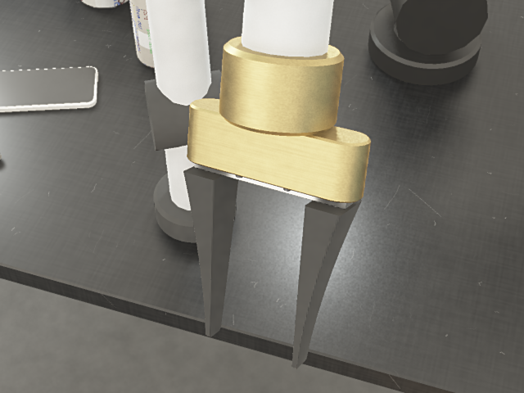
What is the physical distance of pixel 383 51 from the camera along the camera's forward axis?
1.081 m

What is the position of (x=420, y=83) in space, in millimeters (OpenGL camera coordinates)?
(196, 139, -1082)

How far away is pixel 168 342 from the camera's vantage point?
1.683 meters

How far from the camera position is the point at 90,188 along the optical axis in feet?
3.203

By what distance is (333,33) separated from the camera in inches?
45.40

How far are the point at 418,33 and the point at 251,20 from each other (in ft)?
1.892

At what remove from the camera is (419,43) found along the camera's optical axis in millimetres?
1047

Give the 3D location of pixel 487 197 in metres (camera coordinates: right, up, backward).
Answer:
(0.250, -0.001, -0.969)

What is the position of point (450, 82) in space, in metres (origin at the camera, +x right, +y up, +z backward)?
(0.235, 0.142, -1.085)

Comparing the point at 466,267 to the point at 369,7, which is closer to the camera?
the point at 466,267

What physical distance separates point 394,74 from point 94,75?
373mm

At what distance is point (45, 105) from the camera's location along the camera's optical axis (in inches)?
41.43

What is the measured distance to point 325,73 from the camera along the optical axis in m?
0.497

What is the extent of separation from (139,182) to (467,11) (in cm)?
42.7

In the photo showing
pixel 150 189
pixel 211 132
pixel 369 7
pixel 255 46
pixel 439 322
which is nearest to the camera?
pixel 255 46

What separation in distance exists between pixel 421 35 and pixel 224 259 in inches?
21.55

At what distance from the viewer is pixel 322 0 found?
1.615 feet

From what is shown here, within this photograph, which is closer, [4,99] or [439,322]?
[439,322]

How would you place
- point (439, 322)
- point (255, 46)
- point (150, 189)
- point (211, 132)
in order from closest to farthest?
point (255, 46) < point (211, 132) < point (439, 322) < point (150, 189)

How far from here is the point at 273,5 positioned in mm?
487

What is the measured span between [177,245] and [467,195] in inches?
12.82

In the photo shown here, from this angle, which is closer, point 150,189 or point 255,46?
point 255,46

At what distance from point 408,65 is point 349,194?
23.17 inches
